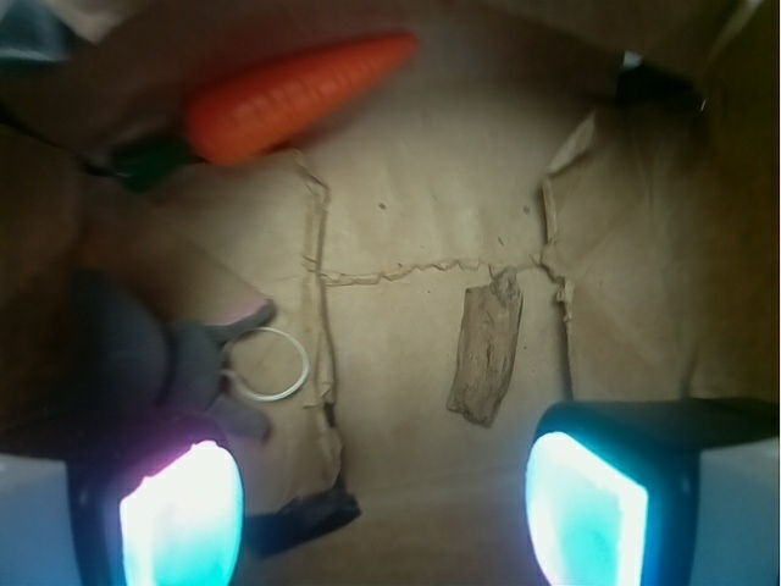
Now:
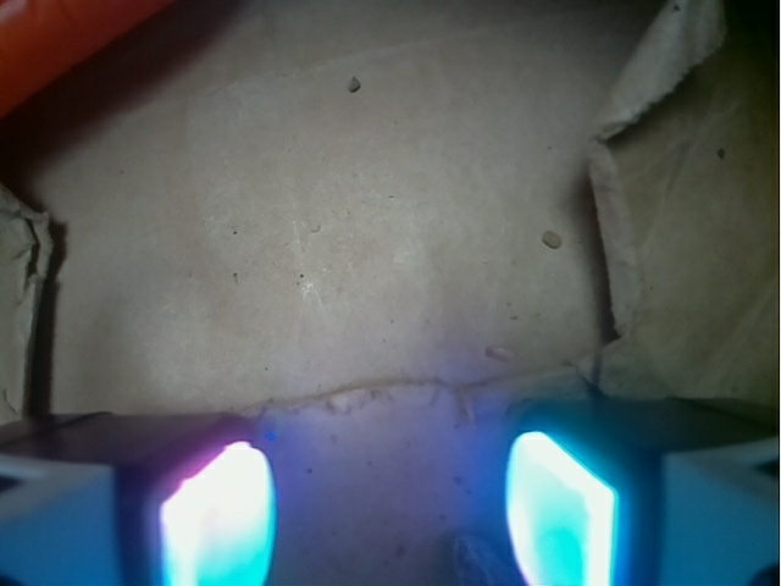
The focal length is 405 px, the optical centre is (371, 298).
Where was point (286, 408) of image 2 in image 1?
[422, 266]
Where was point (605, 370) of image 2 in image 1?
[542, 258]
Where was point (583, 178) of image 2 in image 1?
[540, 188]
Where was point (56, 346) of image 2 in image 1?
[325, 237]
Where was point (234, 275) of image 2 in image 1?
[404, 213]
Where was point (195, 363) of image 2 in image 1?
[387, 247]
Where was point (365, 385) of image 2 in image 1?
[453, 259]
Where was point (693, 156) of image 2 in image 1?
[582, 181]
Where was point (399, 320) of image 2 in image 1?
[467, 235]
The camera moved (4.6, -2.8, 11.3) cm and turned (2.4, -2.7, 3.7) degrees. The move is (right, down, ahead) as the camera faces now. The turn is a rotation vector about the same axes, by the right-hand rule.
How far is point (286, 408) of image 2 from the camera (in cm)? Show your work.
Match in image 1: (422, 266)
Lens distortion: small
Without the rotation = (422, 266) rotated by (-2.4, 2.7, -3.7) degrees = (440, 279)
Shift in x = 440 - 286 = 154 px
Pixels from centre = 440 - 371 = 69 px
Depth = (focal length * move right - pixels from centre * move ahead) / shift = (405 * 4.6 - 69 * 11.3) / 154 = (1863 - 779.7) / 154 = 1083.3 / 154 = 7.0 cm
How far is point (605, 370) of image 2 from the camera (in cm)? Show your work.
Match in image 1: (542, 258)
Lens distortion: small
Without the rotation = (542, 258) rotated by (-2.4, 2.7, -3.7) degrees = (562, 263)
Shift in y = 263 - 370 = -107 px
Pixels from centre = 263 - 298 = -35 px
Depth = (focal length * move down - pixels from centre * move ahead) / shift = (405 * (-2.8) - (-35) * 11.3) / (-107) = (-1134 - (-395.5)) / (-107) = -738.5 / (-107) = 6.9 cm
